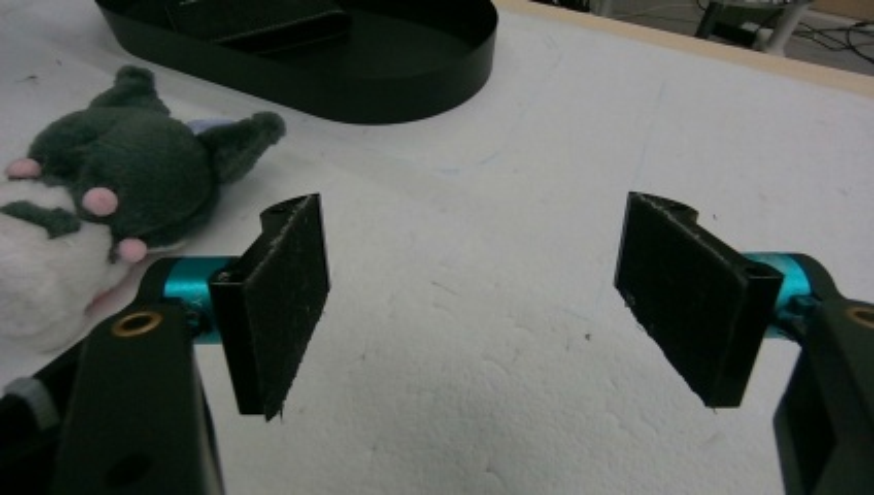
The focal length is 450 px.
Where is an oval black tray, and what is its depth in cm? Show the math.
Location: (411, 48)
Edges: (157, 61), (491, 61)
Span in the image = 491 − 157 = 334 px
True span ≈ 21.9 cm
Depth = focal length × true span ÷ span in the image = 450 × 21.9 ÷ 334 = 29.5 cm
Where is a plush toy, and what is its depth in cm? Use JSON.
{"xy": [110, 190], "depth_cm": 16.0}
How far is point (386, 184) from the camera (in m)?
0.23
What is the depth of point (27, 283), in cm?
14.0
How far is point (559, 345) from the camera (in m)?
0.17
